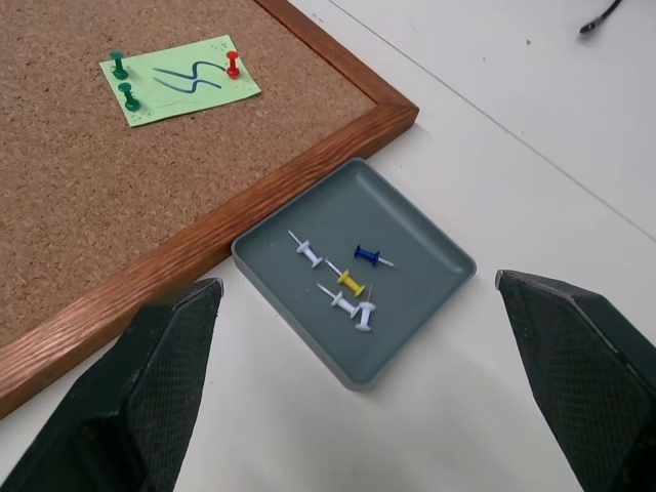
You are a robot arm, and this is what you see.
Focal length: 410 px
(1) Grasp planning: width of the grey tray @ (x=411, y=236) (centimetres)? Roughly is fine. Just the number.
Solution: 9
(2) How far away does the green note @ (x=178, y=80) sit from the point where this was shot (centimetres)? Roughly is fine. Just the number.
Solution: 23
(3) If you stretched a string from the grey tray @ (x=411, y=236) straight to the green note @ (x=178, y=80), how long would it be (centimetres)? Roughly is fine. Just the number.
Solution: 16
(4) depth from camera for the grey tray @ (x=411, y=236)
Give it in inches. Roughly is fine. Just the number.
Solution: 9
